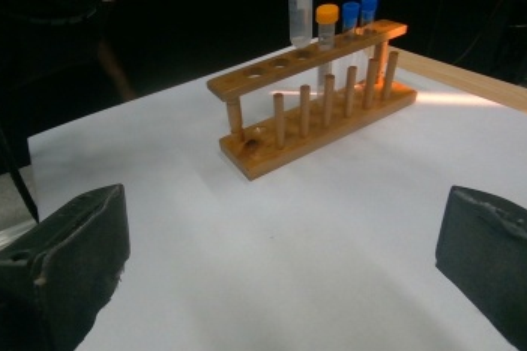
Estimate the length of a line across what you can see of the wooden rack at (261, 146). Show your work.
Actual span ≈ 19.2 cm
Opposite edges: (231, 129), (394, 71)
Span in the image = √((394 − 231)² + (129 − 71)²) = 173 px
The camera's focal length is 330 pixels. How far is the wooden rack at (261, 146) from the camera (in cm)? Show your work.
Depth = focal length × actual span / span in the image = 330 × 19.2 / 173 = 36.6 cm
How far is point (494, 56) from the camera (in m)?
1.310
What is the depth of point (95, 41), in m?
0.306
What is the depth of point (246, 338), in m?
0.213
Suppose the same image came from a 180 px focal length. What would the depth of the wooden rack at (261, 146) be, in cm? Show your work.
Depth = focal length × actual span / span in the image = 180 × 19.2 / 173 = 20.0 cm
